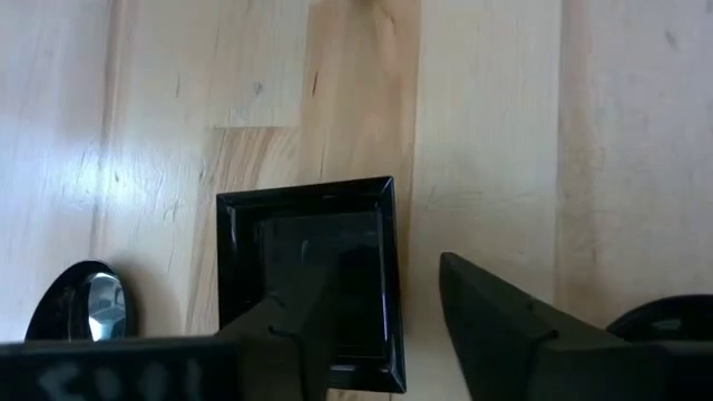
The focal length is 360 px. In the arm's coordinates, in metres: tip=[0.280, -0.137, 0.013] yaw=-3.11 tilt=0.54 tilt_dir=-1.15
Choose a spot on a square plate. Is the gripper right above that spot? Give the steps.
Square plate: pixel (306, 277)
Spot straight below the gripper: (395, 266)
Offset right in the image ≈ -0.016 m
Offset up in the image ≈ -0.002 m
Image right, in the arm's axes = (cos(yaw), sin(yaw)) = (cos(-3.11), sin(-3.11)) = (-1.000, -0.032)
Image up, in the arm's axes = (-sin(yaw), cos(yaw)) = (0.032, -1.000)
Move = offset right × image right + offset up × image up = -0.016 × (-1.000, -0.032) + (-0.002) × (0.032, -1.000) = (0.016, 0.003) m
Goal = tip + move = (0.280, -0.137) + (0.016, 0.003) = (0.296, -0.134) m
Length of the move = √(0.016² + 0.003²) = 0.016 m
Lined up (within 0.02 m)? 0.016 < 0.02, so yes
